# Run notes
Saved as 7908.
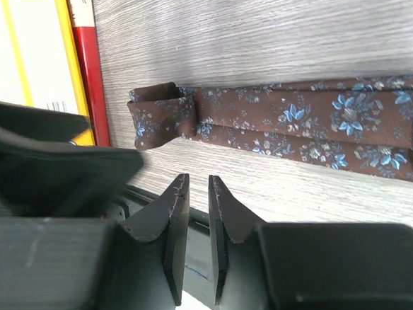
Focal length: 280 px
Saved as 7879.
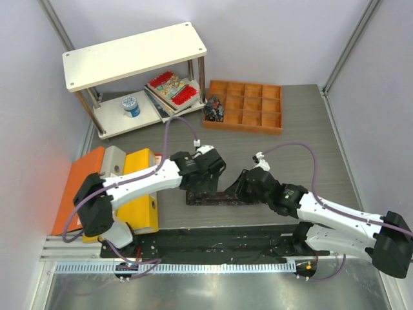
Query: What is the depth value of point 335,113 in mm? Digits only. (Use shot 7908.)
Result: 174
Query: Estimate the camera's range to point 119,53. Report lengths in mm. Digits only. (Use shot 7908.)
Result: 335
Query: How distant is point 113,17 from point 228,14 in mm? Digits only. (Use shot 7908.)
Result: 171
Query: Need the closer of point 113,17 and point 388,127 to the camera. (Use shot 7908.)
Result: point 388,127
